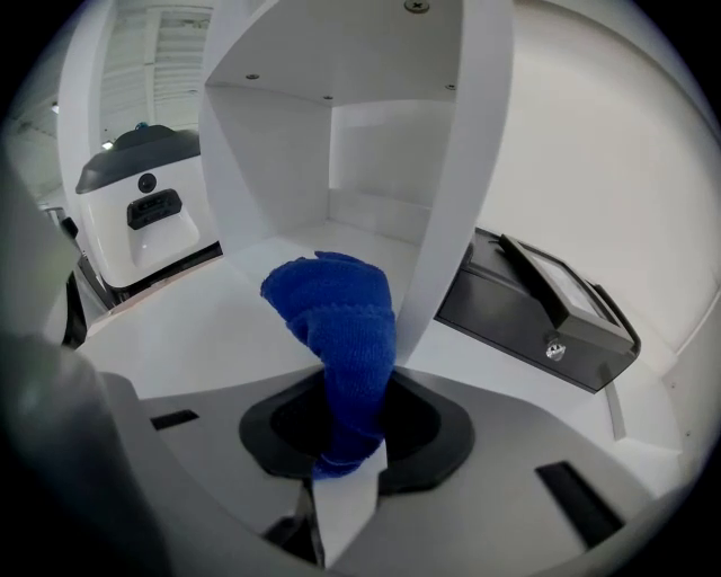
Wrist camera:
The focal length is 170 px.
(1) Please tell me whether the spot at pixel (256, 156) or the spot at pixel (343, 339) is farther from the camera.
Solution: spot at pixel (256, 156)
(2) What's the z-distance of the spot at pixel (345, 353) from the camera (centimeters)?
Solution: 7.6
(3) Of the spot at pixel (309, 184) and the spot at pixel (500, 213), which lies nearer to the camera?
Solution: spot at pixel (500, 213)
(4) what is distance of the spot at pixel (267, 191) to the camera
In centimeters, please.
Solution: 22.9
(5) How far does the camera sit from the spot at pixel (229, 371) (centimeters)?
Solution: 10.0
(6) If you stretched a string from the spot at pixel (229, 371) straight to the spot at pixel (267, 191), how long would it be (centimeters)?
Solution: 25.4
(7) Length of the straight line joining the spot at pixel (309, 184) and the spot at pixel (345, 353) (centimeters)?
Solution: 31.9
